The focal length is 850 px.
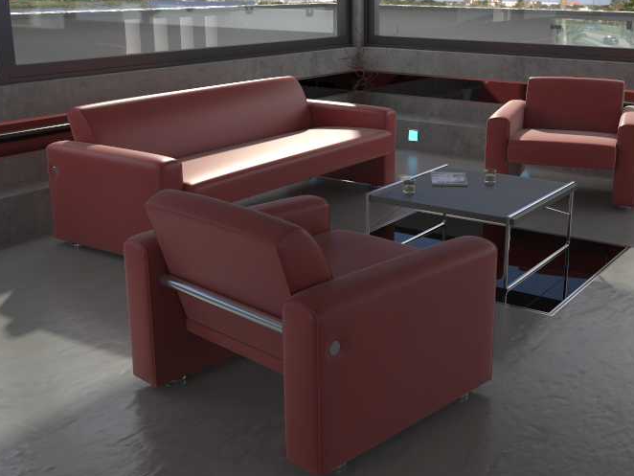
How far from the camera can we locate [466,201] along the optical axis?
16.3 ft

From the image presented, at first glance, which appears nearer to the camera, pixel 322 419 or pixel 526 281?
pixel 322 419

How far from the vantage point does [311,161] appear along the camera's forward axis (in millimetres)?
5941

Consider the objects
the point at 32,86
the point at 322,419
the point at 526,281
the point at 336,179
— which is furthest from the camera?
the point at 336,179

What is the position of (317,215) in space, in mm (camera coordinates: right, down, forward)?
(4, -110, 4061)

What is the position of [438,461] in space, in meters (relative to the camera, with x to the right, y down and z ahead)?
(0.44, 0.81, 3.09)

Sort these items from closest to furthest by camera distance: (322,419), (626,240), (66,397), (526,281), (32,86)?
1. (322,419)
2. (66,397)
3. (526,281)
4. (626,240)
5. (32,86)

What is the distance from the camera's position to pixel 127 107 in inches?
227

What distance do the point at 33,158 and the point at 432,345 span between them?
12.9 feet

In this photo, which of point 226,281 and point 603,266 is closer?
point 226,281

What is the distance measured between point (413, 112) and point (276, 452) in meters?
6.24

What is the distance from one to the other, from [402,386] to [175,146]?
3357 mm

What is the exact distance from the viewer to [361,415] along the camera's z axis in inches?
118

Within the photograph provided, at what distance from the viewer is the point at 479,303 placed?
3379 millimetres

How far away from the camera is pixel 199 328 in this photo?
3585 mm

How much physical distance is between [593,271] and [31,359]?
315 centimetres

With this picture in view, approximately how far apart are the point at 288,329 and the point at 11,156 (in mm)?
3841

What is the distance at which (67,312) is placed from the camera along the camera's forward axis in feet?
14.9

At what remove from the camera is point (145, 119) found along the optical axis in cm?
582

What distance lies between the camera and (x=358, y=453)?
3047mm

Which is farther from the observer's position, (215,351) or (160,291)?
(215,351)

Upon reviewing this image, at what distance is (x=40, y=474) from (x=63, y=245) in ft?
9.07

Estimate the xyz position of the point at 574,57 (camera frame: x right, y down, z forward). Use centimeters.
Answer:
(243, -171, 785)
